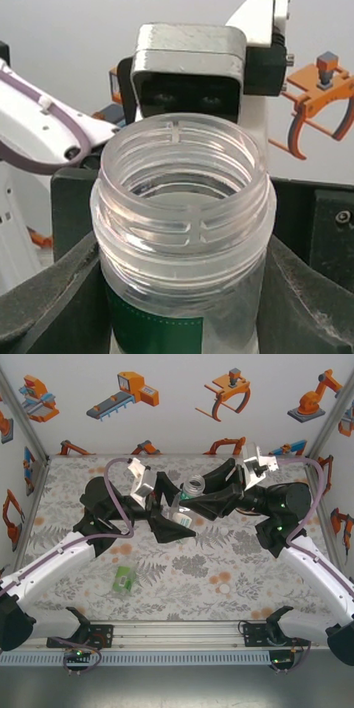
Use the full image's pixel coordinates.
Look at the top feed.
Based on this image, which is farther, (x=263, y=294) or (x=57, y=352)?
(x=263, y=294)

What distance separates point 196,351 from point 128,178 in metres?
0.047

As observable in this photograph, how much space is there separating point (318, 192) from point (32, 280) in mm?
125

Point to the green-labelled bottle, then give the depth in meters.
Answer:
[183, 172], 0.127 meters

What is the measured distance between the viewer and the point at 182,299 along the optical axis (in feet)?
0.367

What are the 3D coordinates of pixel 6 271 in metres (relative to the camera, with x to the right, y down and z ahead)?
(-0.175, 0.097, 0.503)

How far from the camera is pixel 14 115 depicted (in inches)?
15.01

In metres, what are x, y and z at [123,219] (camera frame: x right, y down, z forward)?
(-0.012, 0.009, 0.109)

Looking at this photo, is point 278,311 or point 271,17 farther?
point 271,17

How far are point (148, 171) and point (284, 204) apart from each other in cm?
8.7

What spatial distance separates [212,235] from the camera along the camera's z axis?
108mm

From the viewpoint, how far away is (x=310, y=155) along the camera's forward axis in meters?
0.834

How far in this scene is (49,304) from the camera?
3.43 inches

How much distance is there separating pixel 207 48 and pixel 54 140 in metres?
0.209

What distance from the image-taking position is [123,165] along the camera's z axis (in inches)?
4.80

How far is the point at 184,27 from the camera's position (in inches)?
7.19

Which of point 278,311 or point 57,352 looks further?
point 278,311

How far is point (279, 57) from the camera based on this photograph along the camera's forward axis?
184 mm
